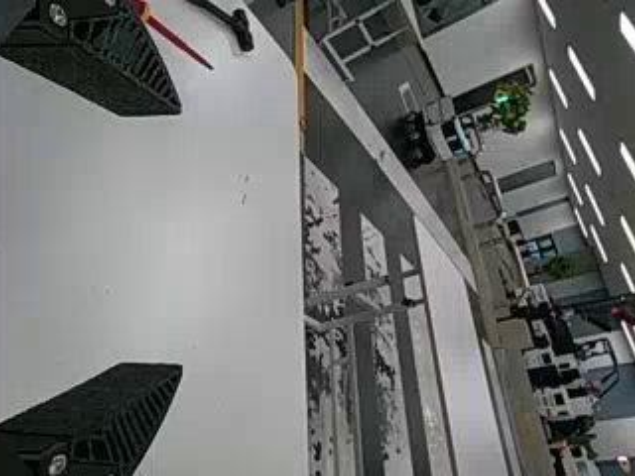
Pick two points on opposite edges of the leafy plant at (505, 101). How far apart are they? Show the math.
Real size ≈ 87.8 cm
Endpoints: (501, 130), (508, 81)
Size in pixels = √((508 − 501)² + (130 − 81)²) = 49 px
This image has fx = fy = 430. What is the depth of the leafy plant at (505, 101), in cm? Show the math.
Depth = focal length × real size / size in pixels = 430 × 87.8 / 49 = 770.5 cm
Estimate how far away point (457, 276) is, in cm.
176.5
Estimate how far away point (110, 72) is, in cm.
15.3
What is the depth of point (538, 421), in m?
6.342
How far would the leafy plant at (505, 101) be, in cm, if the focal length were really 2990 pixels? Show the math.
Depth = focal length × real size / size in pixels = 2990 × 87.8 / 49 = 5357.6 cm
